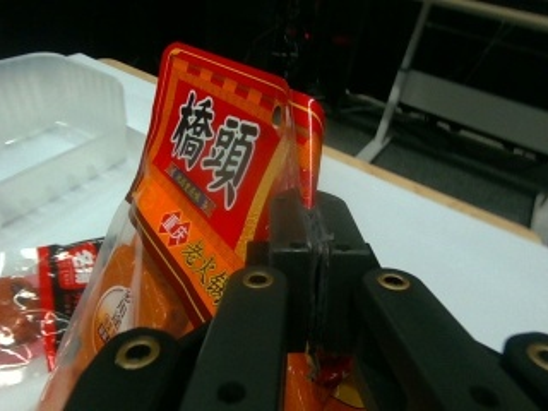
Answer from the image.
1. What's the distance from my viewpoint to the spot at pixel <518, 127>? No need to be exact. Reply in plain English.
I'd estimate 1.5m.
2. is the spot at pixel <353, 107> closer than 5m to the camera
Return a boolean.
True
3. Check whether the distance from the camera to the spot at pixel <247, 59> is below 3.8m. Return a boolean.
True
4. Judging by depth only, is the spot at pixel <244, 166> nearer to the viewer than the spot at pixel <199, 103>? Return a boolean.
True
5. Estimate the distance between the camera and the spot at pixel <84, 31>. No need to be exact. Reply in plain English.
Somewhere near 1.3m.
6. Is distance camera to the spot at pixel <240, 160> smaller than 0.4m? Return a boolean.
True
